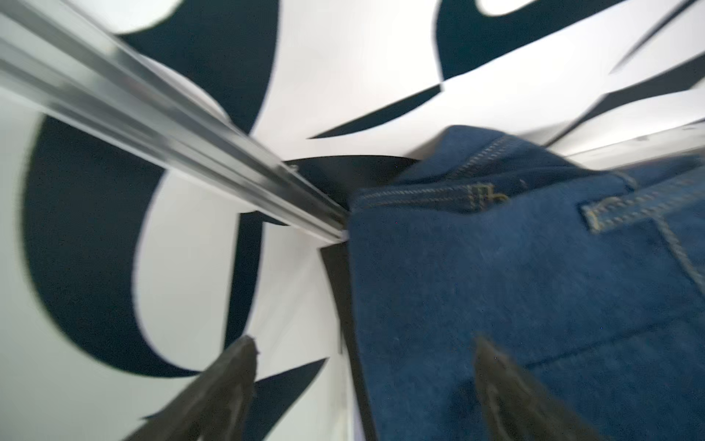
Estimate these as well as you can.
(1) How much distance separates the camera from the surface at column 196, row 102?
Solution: 15.9 centimeters
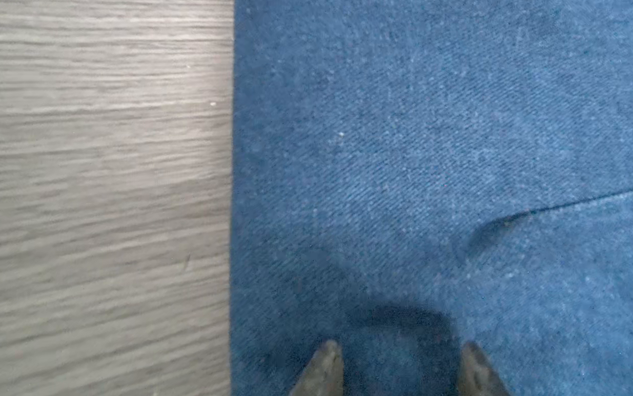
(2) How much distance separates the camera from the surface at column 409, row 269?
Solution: 10.6 centimeters
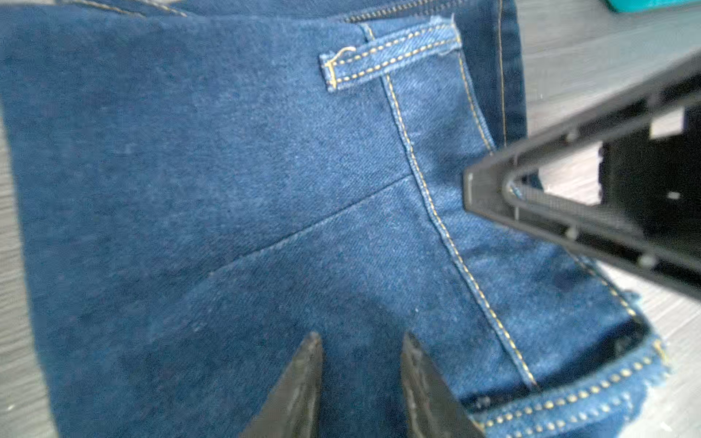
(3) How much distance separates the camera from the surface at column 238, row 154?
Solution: 11.5 centimeters
